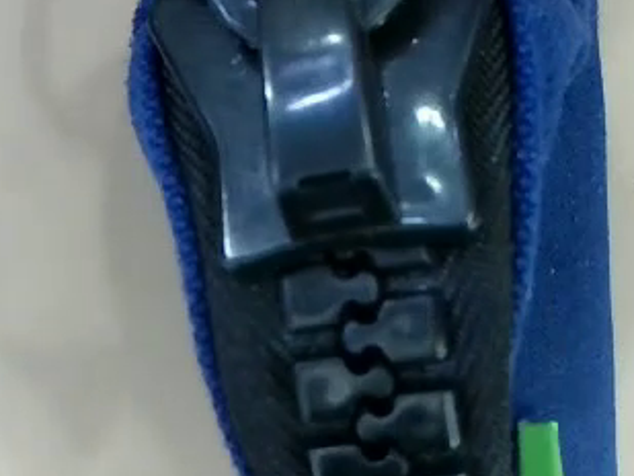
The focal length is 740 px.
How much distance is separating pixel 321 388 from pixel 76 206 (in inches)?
4.32

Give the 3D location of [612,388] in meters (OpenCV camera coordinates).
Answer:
(0.069, 0.035, 0.162)

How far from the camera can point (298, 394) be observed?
0.205ft

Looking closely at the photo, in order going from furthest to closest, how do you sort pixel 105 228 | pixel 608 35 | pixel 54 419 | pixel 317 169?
pixel 54 419 → pixel 105 228 → pixel 608 35 → pixel 317 169

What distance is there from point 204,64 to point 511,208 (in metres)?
0.030

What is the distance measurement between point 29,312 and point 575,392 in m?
0.126

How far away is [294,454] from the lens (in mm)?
65

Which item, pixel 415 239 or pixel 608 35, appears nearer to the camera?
pixel 415 239

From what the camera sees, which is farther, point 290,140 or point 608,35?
point 608,35

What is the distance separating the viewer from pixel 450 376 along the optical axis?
0.060 meters

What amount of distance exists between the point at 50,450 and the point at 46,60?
0.349ft

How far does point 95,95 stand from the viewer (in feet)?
0.475

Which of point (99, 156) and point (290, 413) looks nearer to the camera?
point (290, 413)

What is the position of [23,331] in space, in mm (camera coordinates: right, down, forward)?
(-72, 22, 172)

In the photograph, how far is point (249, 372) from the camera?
0.065 meters

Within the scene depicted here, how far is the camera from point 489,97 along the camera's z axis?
62mm

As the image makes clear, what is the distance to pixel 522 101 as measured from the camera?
66 mm

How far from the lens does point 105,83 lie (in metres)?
0.144

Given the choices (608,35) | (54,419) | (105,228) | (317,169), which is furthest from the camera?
(54,419)

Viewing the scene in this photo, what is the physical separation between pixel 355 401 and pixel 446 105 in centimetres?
2.6

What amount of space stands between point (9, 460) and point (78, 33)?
0.399 feet

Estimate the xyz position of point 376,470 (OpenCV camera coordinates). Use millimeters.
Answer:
(5, 20, 63)

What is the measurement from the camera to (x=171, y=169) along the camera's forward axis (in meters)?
0.066
